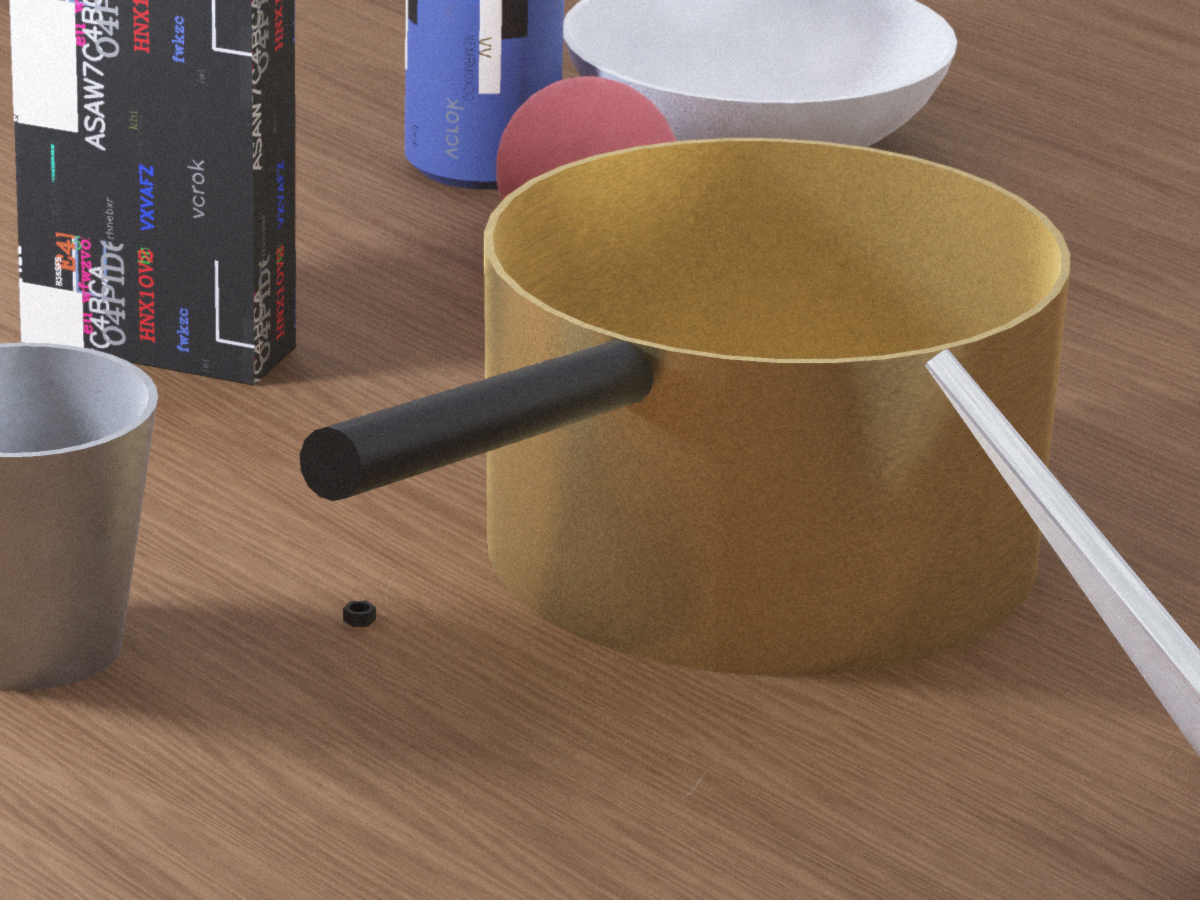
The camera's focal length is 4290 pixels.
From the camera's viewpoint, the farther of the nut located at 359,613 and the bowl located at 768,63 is the bowl.
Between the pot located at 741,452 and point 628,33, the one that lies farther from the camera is point 628,33.
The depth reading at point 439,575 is 1.48m.
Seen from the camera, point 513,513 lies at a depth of 1.46m.
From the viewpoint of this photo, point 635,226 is 1.55m away.
